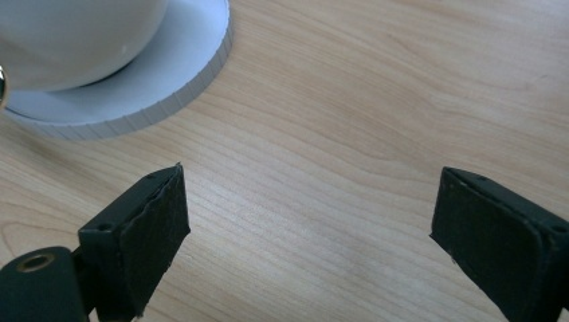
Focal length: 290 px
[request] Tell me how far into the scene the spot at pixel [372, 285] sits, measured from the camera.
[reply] 14.1 cm
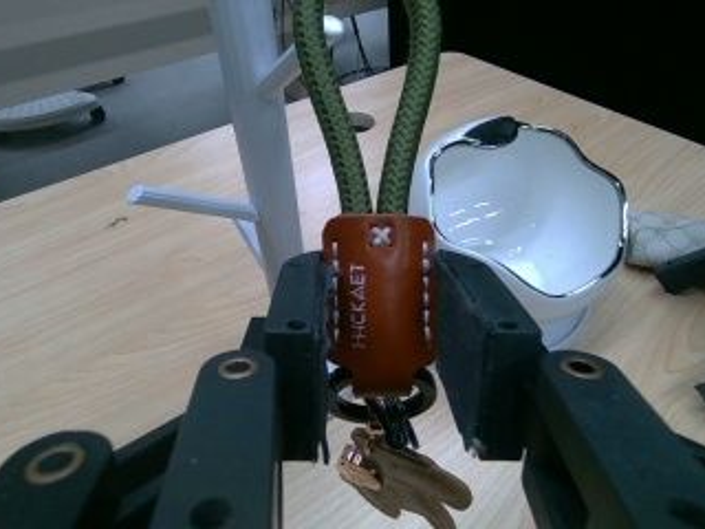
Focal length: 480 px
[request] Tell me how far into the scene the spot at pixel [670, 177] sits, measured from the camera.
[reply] 45.8 cm
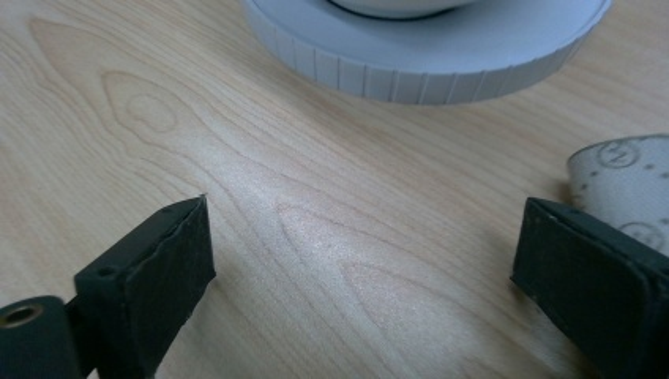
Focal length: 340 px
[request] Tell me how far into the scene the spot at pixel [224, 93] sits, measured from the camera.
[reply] 13.4 cm
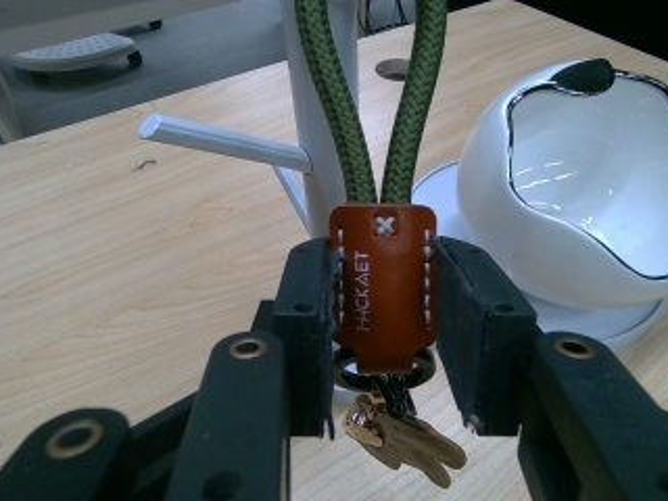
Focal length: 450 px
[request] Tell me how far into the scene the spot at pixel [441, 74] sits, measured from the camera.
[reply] 46.1 cm
